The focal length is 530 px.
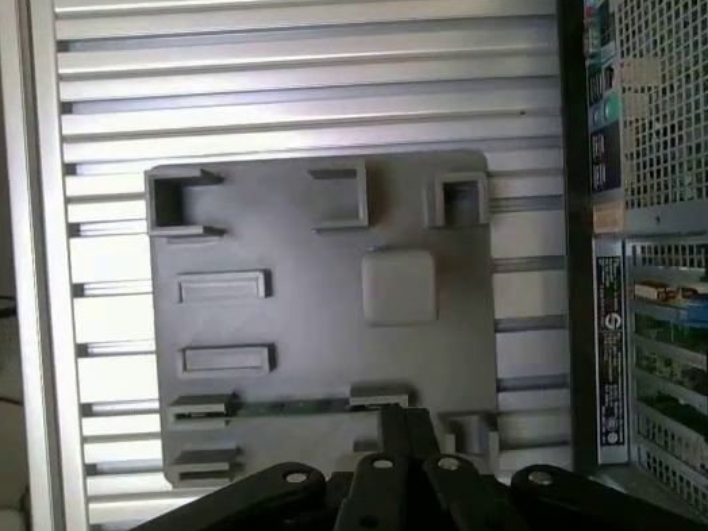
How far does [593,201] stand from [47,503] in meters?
0.403

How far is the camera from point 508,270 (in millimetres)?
348

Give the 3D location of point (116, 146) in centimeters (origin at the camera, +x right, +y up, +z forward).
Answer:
(-15.6, 7.8, 35.0)

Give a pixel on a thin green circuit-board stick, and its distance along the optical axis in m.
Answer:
[291, 404], 0.339 m

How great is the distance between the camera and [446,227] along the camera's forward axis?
1.095 ft

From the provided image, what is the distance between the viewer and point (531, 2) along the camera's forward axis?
34.1 cm

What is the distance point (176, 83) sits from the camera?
34.9 cm

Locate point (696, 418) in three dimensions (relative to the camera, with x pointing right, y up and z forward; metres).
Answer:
(0.170, -0.076, 0.258)

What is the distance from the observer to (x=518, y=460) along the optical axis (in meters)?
0.351

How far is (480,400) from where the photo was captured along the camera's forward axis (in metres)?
0.342

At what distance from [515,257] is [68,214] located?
0.971 feet

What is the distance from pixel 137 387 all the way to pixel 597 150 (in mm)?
327

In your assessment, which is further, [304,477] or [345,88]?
[345,88]

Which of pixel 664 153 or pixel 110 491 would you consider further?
pixel 110 491

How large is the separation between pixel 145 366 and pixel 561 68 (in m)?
0.327

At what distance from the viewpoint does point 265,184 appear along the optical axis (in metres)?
0.340

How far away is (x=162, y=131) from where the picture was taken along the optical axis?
350mm
